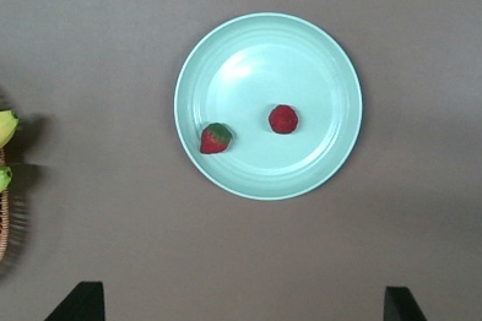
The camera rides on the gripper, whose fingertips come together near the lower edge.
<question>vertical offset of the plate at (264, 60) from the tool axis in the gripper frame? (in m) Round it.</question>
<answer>Go 0.11 m up.</answer>
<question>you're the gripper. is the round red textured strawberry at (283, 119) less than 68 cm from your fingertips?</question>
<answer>yes</answer>
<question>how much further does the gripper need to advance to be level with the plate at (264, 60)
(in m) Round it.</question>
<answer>The plate at (264, 60) is 0.36 m ahead.</answer>
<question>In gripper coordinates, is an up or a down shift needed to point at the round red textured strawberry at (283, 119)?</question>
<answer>It's up in the gripper's frame.</answer>
